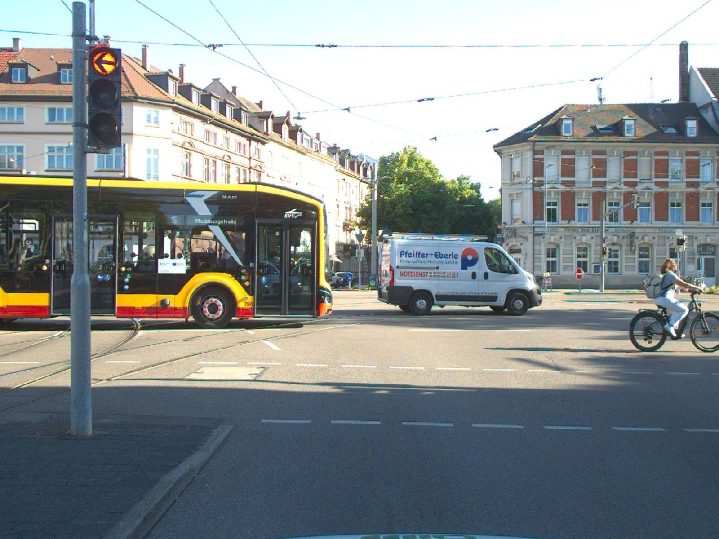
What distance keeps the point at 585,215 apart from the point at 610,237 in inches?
103

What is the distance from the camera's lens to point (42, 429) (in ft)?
21.2

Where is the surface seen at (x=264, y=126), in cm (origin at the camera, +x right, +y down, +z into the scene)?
(-1001, -1437, 7690)

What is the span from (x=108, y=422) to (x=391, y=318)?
543 inches

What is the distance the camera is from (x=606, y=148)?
5744 cm

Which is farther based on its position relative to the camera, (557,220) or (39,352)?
(557,220)

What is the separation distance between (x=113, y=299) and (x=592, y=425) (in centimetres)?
1209

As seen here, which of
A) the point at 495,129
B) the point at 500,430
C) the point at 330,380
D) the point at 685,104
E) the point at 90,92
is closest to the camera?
the point at 90,92

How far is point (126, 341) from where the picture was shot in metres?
14.0

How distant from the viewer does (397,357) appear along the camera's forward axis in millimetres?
11750

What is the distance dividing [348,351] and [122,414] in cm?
572

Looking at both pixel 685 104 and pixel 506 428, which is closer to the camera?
pixel 506 428

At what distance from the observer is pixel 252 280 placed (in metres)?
16.7

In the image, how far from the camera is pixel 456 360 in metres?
11.6

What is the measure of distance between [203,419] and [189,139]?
57.8 metres

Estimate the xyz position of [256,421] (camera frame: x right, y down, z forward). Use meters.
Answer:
(-0.99, 1.41, 7.07)

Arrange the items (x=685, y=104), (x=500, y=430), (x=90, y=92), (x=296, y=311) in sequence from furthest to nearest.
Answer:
(x=685, y=104) > (x=296, y=311) > (x=500, y=430) > (x=90, y=92)

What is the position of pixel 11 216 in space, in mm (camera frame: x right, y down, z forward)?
(-7698, -1129, 16296)

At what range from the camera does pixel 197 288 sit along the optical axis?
16.5 meters

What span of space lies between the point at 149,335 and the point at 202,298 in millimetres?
1815

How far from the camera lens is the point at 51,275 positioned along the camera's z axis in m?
18.5

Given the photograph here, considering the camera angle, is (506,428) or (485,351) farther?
(485,351)

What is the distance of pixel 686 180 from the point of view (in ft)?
188
